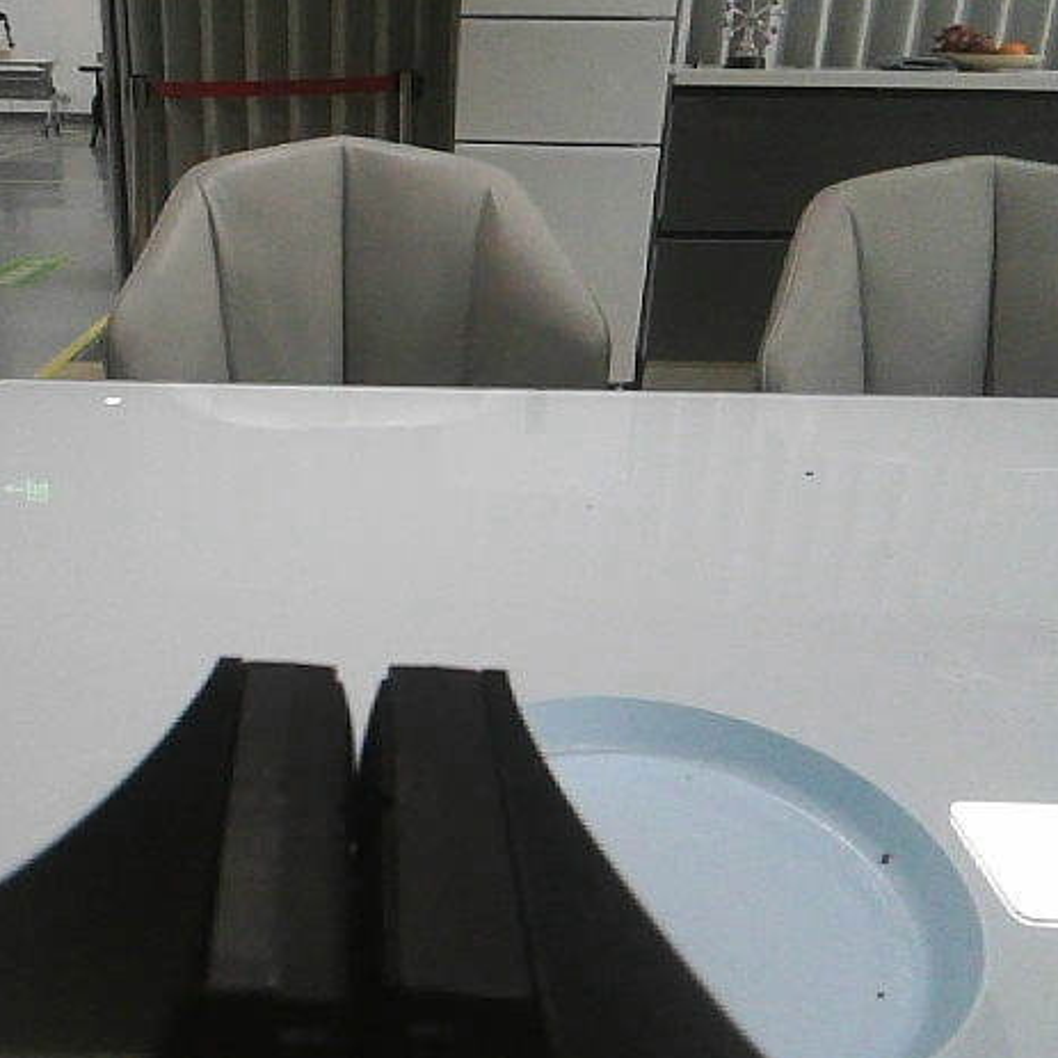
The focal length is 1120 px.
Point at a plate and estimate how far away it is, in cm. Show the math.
Position in the image: (775, 890)
Edges: (639, 699), (938, 1050)
Size in the image = √((938 - 639)² + (1050 - 699)²) = 461 px
Actual size ≈ 16.3 cm
Distance = focal length × actual size / size in the image = 1120 × 16.3 / 461 = 39.6 cm
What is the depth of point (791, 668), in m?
0.50
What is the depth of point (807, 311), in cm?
100.9
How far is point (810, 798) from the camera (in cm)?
41.1
